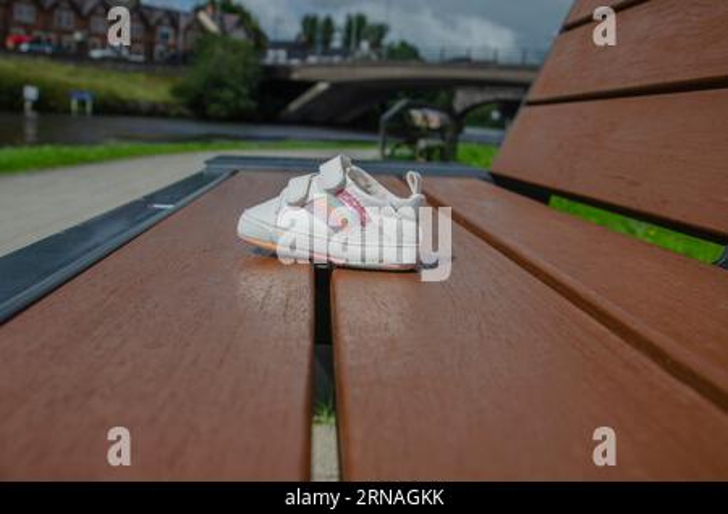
> Along whichever side is longest, how long is the shoe sole, in mm?
~122 mm
> Tell me how far it is between the white baby shoe at pixel <338, 219> and the shoe sole at pixel <324, 257>. Report lengths in mm.
~29 mm
> Please estimate the real-world length of the white baby shoe, taking its longest visible dimension. Report lengths in mm.
~118 mm
